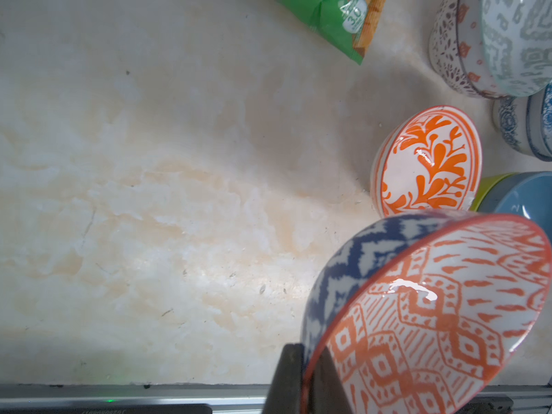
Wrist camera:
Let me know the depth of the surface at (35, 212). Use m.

Approximately 0.184 m.

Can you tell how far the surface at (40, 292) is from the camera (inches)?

Approximately 7.7 in.

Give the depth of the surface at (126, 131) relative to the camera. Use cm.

Approximately 18.6 cm.

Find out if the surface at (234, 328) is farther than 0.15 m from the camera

Yes.

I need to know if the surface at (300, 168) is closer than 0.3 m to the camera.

Yes.

